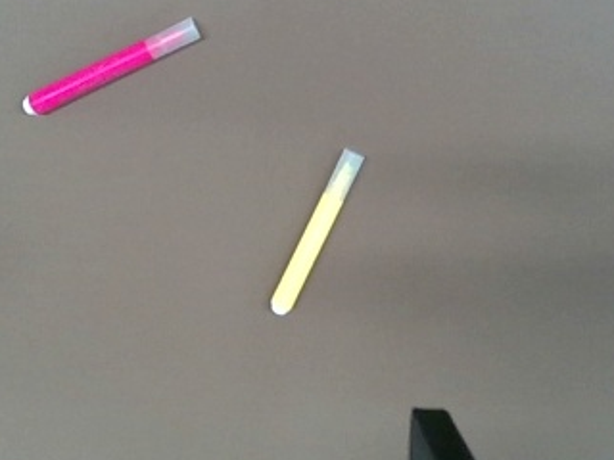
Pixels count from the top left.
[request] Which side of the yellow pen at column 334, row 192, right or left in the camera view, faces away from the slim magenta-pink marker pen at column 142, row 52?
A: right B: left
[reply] A: right
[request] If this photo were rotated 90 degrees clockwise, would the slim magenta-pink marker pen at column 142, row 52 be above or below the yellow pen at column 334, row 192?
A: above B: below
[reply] A: above
